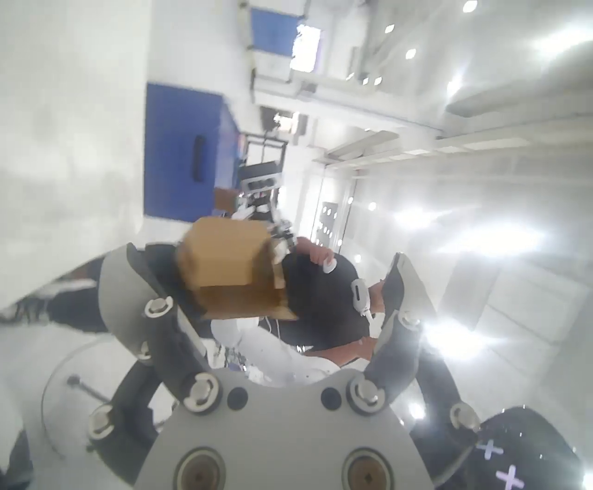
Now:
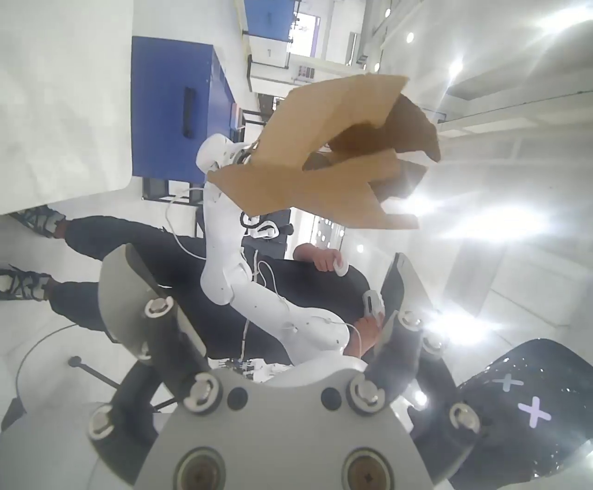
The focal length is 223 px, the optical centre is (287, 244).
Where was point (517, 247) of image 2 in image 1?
[513, 262]
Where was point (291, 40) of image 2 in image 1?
[294, 56]
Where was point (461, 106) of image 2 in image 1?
[459, 123]
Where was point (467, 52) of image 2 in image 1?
[466, 71]
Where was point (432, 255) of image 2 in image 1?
[430, 268]
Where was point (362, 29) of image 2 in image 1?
[364, 44]
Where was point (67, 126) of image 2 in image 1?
[87, 196]
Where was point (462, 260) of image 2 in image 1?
[459, 274]
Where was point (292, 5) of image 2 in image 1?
[295, 22]
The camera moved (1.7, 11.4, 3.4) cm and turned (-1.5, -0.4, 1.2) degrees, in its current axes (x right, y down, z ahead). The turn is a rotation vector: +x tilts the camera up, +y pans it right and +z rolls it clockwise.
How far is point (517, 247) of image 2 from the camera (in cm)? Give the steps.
Match in image 1: (513, 262)
Lens distortion: too large to triangulate
Estimated depth ~ 416.0 cm
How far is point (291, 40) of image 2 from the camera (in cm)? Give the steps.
Match in image 1: (294, 56)
Lens distortion: too large to triangulate
Estimated depth ~ 438.7 cm
